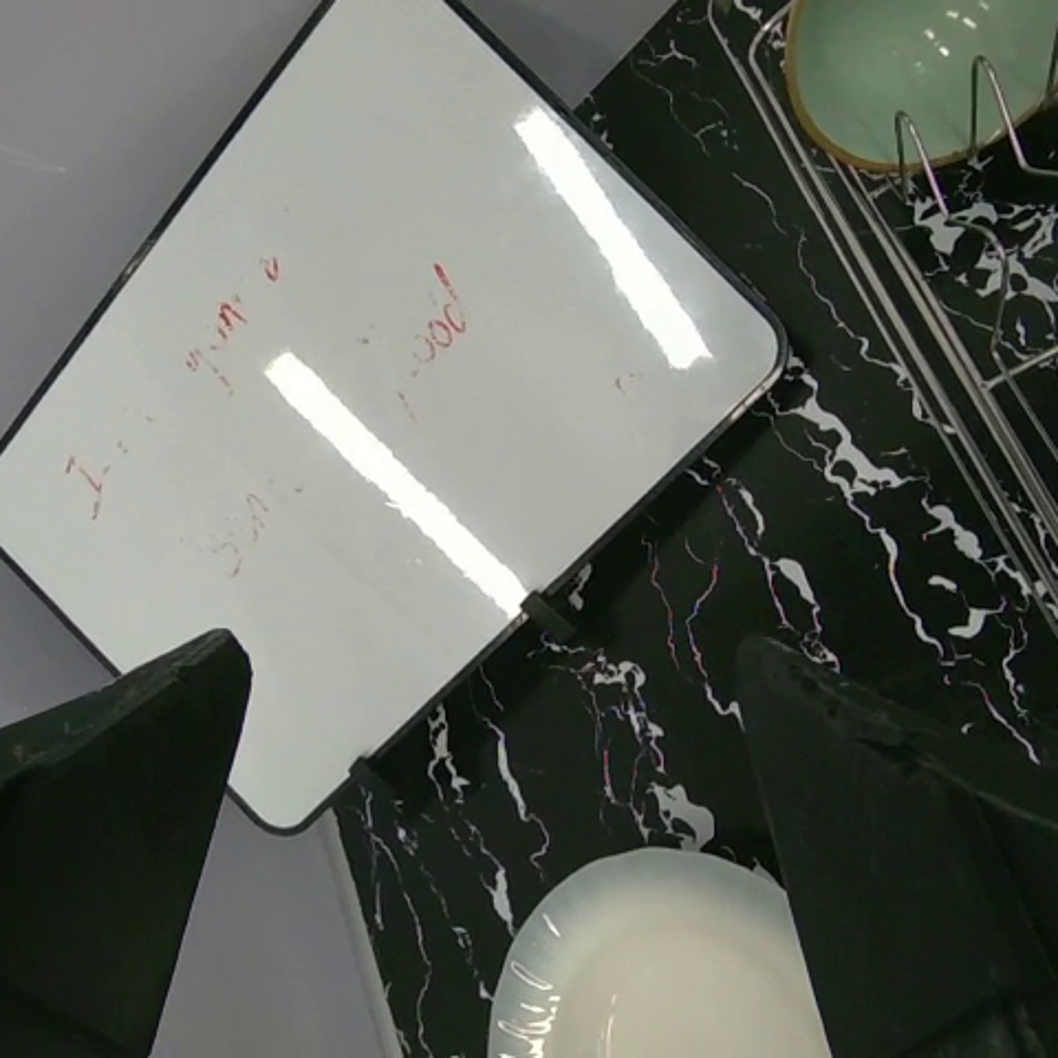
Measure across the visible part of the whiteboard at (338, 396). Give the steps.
Physical size ≈ 40.9 cm
Edges: (88, 640), (596, 147)
Size in the image = √((596 − 88)² + (640 − 147)²) = 708 px
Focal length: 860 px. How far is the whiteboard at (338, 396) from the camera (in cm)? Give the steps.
Distance = focal length × physical size ÷ size in the image = 860 × 40.9 ÷ 708 = 49.7 cm
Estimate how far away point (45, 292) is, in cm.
51.5
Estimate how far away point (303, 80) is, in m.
0.44
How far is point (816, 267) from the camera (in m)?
0.43
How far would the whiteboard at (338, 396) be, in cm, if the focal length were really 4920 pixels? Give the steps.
Distance = focal length × physical size ÷ size in the image = 4920 × 40.9 ÷ 708 = 284.2 cm
